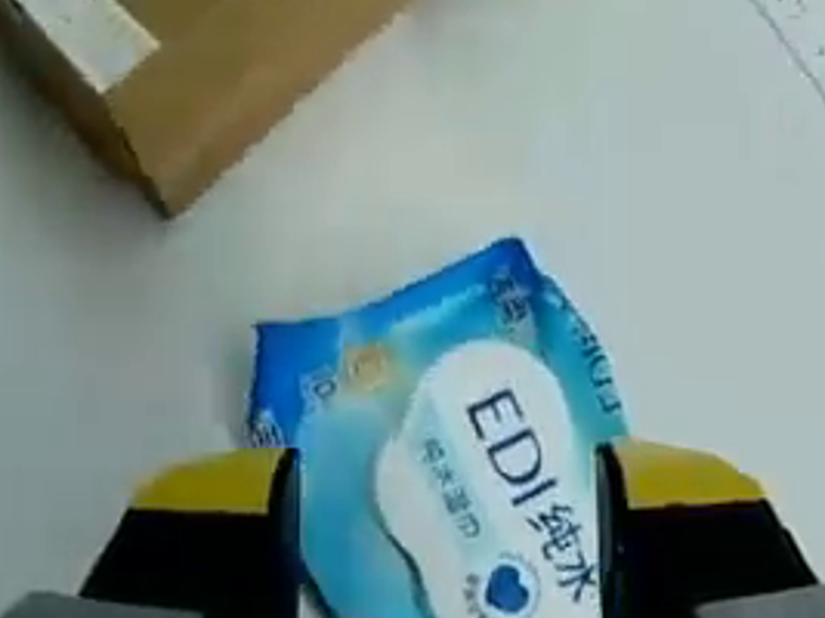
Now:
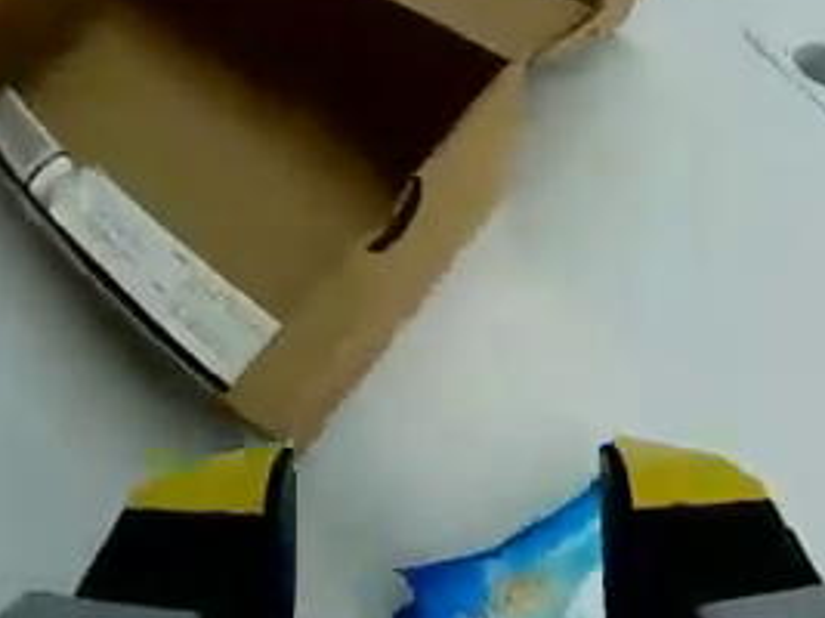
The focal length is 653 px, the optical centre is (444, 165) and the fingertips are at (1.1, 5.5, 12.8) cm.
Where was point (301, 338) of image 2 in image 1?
[181, 58]
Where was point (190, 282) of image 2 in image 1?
[96, 16]
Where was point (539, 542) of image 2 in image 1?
[391, 312]
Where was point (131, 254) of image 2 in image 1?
out of view
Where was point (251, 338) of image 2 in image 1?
[134, 54]
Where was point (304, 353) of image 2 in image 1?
[186, 81]
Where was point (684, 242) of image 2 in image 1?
[583, 75]
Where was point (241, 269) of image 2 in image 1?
[144, 10]
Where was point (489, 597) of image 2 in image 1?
[338, 365]
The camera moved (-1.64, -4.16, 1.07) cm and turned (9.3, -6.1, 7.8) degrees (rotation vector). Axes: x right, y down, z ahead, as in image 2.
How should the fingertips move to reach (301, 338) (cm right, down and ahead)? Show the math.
Match in image 1: (181, 58)
Lens distortion: too large to triangulate
Depth ≈ 18.1 cm
Right of the camera ≈ -4.1 cm
Down from the camera ≈ 5.0 cm
From the fingertips = (right, down, depth) - fingertips = (-4.1, 5.0, 18.1) - (1.1, 5.5, 12.8) = (-5.2, -0.5, 5.3) cm
Would closing now pinch that exact spot? no
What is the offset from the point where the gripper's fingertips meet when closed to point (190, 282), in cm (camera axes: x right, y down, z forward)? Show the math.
Match in image 1: (96, 16)
Lens distortion: too large to triangulate
Depth ≈ 20.9 cm
Right of the camera ≈ -8.7 cm
Down from the camera ≈ 4.0 cm
From the fingertips = (right, down, depth) - fingertips = (-8.7, 4.0, 20.9) - (1.1, 5.5, 12.8) = (-9.8, -1.5, 8.1) cm
Would closing now pinch that exact spot? no
